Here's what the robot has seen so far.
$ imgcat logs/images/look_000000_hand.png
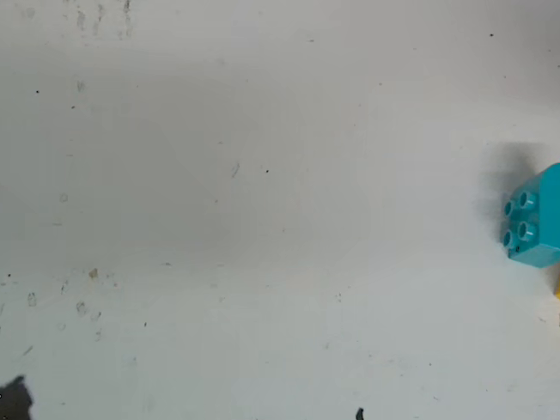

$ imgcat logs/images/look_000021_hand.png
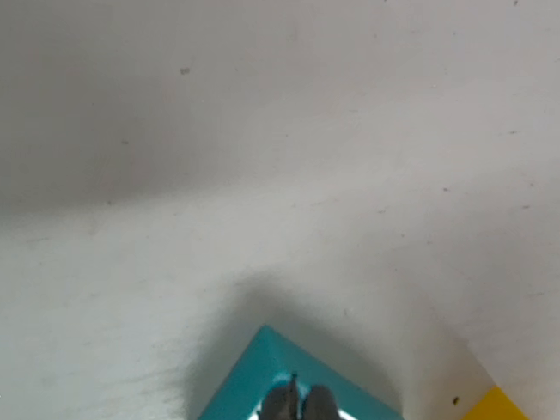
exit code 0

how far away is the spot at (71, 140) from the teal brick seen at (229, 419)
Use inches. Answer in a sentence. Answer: Going straight from the teal brick seen at (229, 419) to the spot at (71, 140) covers 2.7 inches.
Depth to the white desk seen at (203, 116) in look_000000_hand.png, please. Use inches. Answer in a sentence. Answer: The camera depth at the white desk seen at (203, 116) in look_000000_hand.png is 12.5 inches.
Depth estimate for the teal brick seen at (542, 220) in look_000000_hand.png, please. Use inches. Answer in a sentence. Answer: The range from the camera to the teal brick seen at (542, 220) in look_000000_hand.png is 11.8 inches.
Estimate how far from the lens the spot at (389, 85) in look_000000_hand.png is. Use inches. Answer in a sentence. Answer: The distance between the lens and the spot at (389, 85) in look_000000_hand.png is 13.4 inches.
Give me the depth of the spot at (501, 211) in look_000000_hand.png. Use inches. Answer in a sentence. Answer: The photo places the spot at (501, 211) in look_000000_hand.png at a depth of 13.0 inches.
